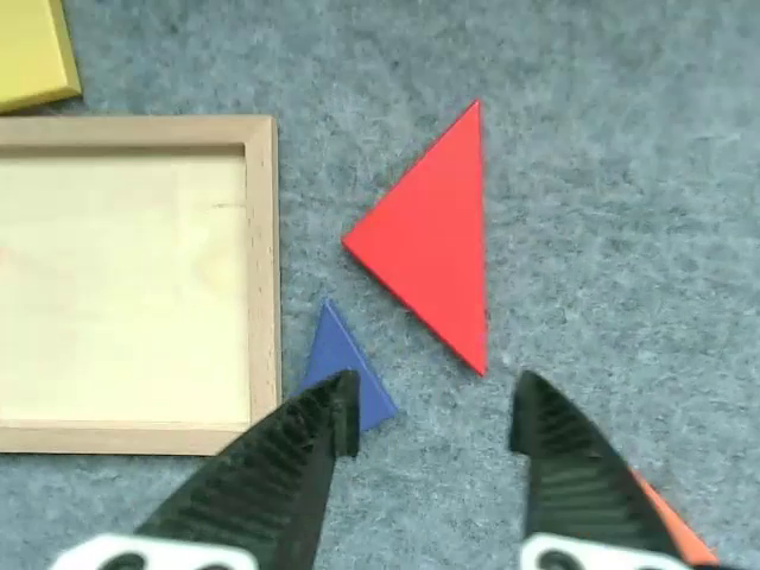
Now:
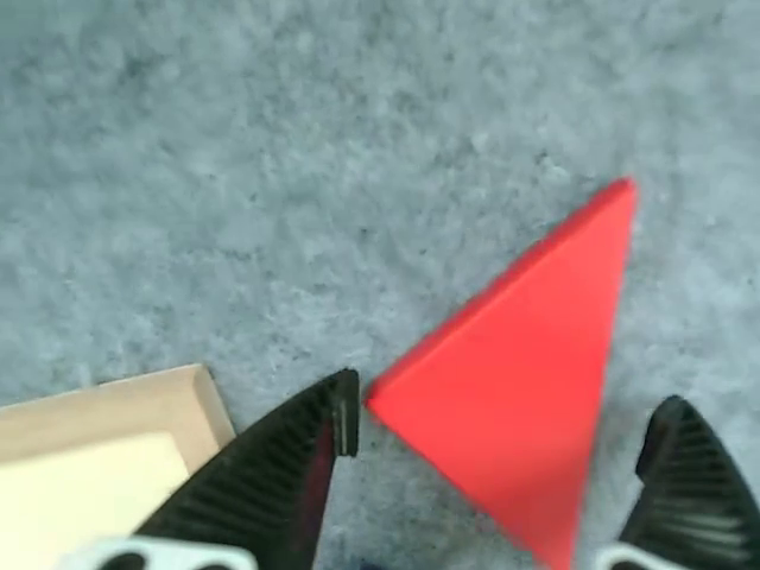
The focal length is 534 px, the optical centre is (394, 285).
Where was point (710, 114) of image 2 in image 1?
[593, 38]
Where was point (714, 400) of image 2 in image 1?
[582, 222]
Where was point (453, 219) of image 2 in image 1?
[448, 64]
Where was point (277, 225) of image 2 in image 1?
[348, 44]
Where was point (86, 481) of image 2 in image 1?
[165, 186]
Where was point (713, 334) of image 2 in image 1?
[584, 173]
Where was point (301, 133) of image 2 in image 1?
out of view
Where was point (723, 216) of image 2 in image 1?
[596, 98]
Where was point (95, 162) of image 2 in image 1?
out of view
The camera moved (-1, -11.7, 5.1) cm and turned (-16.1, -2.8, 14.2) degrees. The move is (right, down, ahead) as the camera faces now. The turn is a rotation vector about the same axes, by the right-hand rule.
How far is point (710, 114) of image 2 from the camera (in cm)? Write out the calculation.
In image 1: (593, 38)
Lens distortion: small
With the camera's turn undone = (593, 38) rotated by (16.1, 2.8, -14.2) degrees = (566, -245)
Shift in y = -245 − 114 = -359 px
Pixels from centre = -245 − 285 = -530 px
Depth = (focal length × move down − pixels from centre × move ahead) ÷ shift = (534 × (-11.7) − (-530) × 5.1) ÷ (-359) = (-6247.8 − (-2703)) ÷ (-359) = -3544.8 ÷ (-359) = 9.9 cm
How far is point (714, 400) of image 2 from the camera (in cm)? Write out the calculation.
In image 1: (582, 222)
Lens distortion: small
With the camera's turn undone = (582, 222) rotated by (16.1, 2.8, -14.2) degrees = (587, 4)
Shift in y = 4 − 400 = -396 px
Pixels from centre = 4 − 285 = -281 px
Depth = (focal length × move down − pixels from centre × move ahead) ÷ shift = (534 × (-11.7) − (-281) × 5.1) ÷ (-396) = (-6247.8 − (-1433.1)) ÷ (-396) = -4814.7 ÷ (-396) = 12.2 cm
